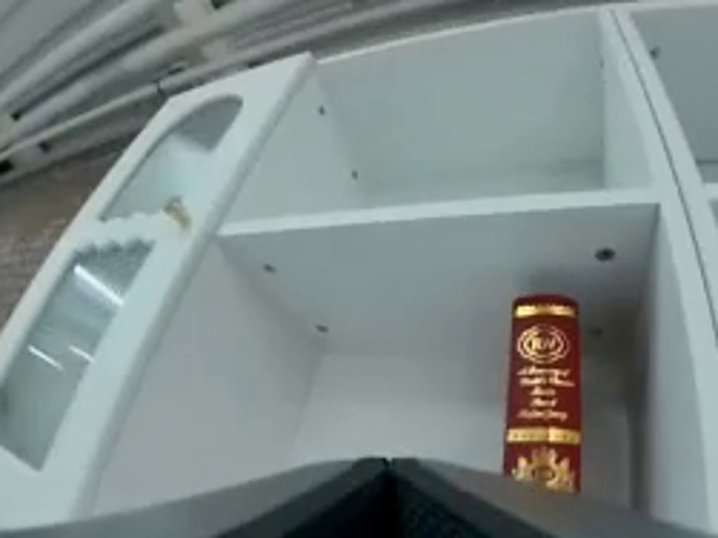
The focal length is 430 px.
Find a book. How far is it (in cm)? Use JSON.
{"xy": [542, 393], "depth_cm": 27.3}
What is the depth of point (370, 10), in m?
1.083
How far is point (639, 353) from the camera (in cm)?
33.2
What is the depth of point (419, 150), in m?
0.631
